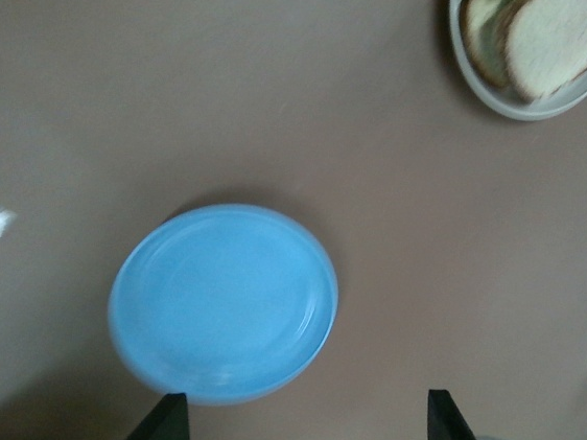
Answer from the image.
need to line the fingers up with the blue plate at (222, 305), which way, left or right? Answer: Left.
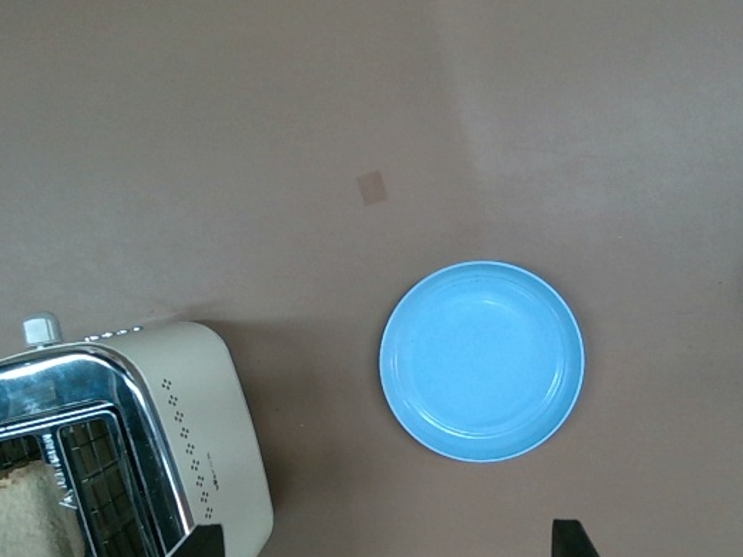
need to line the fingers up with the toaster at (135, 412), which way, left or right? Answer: Left.
